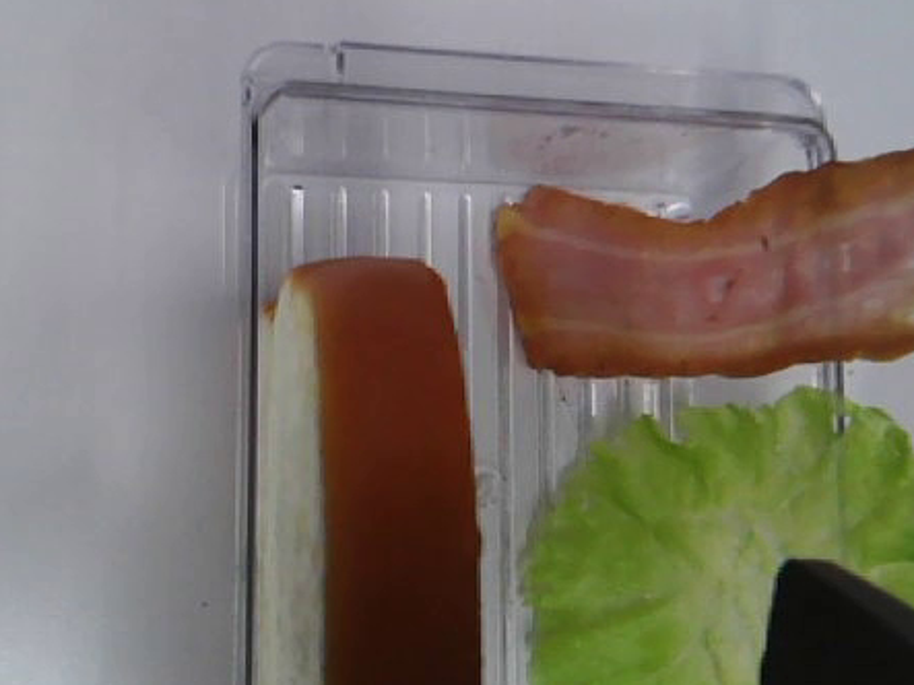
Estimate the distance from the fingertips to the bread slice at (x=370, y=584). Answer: 0.3 inches.
